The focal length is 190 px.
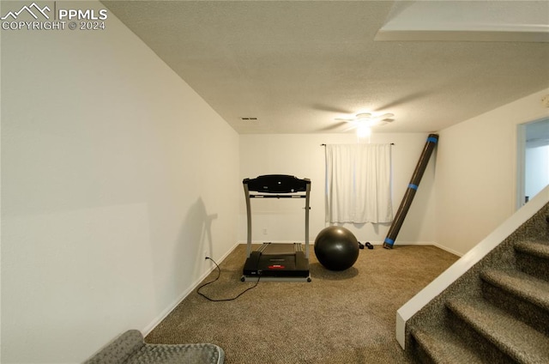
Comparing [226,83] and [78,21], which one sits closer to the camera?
[78,21]

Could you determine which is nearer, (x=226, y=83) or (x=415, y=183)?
(x=226, y=83)

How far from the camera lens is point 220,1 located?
112 centimetres

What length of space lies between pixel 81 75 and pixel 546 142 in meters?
7.92

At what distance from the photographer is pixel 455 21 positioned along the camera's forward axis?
139 centimetres

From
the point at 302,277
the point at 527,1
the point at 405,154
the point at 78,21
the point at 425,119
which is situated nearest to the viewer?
the point at 78,21

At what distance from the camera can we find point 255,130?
386 centimetres

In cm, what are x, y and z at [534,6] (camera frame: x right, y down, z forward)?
(181, -122, 133)

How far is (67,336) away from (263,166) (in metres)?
3.37

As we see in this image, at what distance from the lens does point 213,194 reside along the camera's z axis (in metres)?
2.76

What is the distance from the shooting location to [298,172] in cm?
402

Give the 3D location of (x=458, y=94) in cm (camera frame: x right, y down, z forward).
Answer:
(219, -105, 228)

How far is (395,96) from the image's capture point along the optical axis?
2.35m

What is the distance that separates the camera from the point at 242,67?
5.74 ft

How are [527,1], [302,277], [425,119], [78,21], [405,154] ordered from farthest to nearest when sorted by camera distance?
[405,154]
[425,119]
[302,277]
[527,1]
[78,21]

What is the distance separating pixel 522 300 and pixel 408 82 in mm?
1967

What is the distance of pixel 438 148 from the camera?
147 inches

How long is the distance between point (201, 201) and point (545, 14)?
334cm

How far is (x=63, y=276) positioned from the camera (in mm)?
960

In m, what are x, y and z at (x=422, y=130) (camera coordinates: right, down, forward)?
(2.90, -1.00, 3.75)

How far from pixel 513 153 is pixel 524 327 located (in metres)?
2.54

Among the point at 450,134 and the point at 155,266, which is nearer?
the point at 155,266

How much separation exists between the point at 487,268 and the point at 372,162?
9.00 feet
